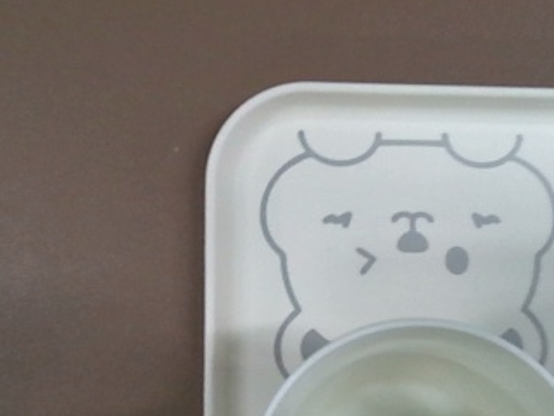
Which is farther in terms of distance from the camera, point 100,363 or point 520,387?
point 100,363

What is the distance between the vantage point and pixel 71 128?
0.232 m

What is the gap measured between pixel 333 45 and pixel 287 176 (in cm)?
5.0

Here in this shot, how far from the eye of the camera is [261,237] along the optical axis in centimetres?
22.6

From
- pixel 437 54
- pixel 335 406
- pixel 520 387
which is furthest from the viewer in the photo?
pixel 437 54

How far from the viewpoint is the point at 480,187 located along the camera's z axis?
0.231m

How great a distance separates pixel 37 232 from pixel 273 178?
0.268 ft

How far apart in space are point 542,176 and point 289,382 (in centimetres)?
12.7

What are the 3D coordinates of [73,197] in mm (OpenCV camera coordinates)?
(-69, -3, 230)

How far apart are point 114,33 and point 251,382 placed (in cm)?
12.8

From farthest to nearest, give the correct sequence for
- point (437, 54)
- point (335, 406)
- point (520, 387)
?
point (437, 54)
point (335, 406)
point (520, 387)

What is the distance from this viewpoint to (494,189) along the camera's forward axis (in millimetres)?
231

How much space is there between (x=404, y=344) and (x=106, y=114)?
127mm

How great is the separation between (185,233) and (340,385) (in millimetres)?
73

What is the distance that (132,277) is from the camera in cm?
22.7

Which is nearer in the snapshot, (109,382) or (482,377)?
(482,377)

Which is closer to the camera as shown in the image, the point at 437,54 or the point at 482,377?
the point at 482,377

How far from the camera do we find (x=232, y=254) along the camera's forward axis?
22.5 centimetres

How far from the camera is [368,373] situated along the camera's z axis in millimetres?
210

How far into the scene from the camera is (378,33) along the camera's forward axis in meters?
0.239

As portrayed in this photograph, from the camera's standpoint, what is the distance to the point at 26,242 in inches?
8.96

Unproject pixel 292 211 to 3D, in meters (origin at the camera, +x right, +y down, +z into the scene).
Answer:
(0.005, 0.001, 0.227)

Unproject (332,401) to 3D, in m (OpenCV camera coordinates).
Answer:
(0.018, 0.063, 0.213)
